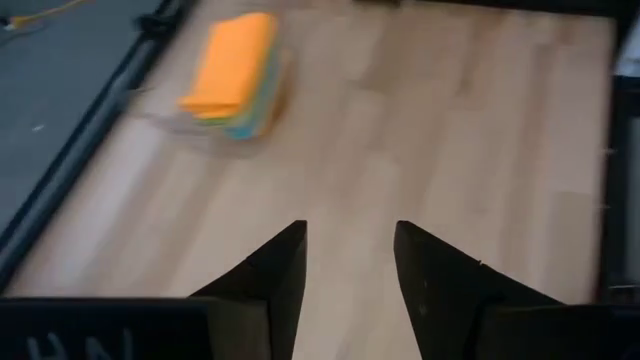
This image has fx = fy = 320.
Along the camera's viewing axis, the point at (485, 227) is 38.7 cm out.
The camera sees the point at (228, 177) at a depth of 48.0 cm.
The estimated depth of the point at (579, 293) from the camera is 34.3 cm.
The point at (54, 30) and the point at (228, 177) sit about 225.1 cm from each other.
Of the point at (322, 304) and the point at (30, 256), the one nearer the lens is the point at (322, 304).
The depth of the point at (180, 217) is 46.6 cm.
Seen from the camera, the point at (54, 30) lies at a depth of 192.2 cm.
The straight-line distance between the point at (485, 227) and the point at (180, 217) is 40.9 cm.
